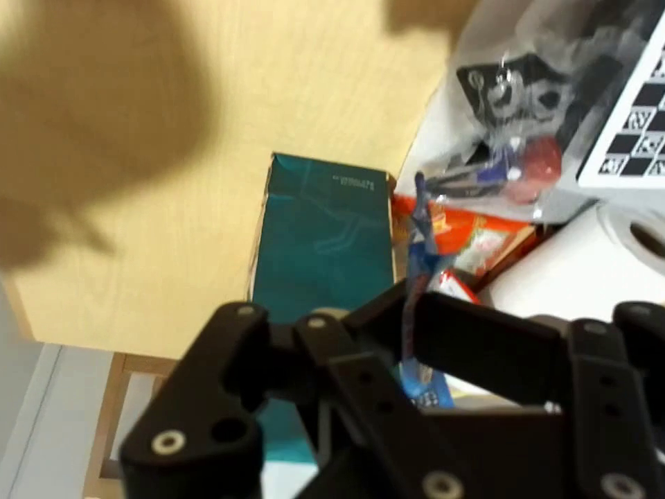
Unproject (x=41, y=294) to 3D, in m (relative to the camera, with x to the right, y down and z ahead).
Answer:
(-0.364, 0.056, 0.627)

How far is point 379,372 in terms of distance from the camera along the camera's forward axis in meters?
0.100

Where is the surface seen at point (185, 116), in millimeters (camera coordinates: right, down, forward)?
(-123, -111, 422)

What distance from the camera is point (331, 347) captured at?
4.49 inches

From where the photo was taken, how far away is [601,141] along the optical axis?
1.313ft

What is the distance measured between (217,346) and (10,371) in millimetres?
1795

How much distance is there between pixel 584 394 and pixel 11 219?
574mm

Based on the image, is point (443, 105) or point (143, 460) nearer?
point (143, 460)

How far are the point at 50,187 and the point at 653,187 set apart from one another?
0.550 m

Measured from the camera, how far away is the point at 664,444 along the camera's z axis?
0.103 metres

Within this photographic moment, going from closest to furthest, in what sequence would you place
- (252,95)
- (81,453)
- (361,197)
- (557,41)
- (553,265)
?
(557,41) → (252,95) → (361,197) → (553,265) → (81,453)

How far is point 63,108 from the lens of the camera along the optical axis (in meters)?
0.413

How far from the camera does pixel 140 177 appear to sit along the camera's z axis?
475mm

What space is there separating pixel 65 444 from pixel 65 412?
0.307 ft

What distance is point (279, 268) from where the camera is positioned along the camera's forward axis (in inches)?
14.99

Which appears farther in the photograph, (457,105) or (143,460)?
(457,105)

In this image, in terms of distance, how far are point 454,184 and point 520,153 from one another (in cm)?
6.9

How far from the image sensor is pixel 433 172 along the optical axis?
47.0 cm

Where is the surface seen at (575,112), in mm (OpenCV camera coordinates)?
(186, -105, 393)

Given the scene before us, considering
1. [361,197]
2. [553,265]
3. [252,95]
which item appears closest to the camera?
[252,95]

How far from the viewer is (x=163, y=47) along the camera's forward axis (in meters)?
0.373

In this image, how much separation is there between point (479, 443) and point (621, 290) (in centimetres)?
45.3
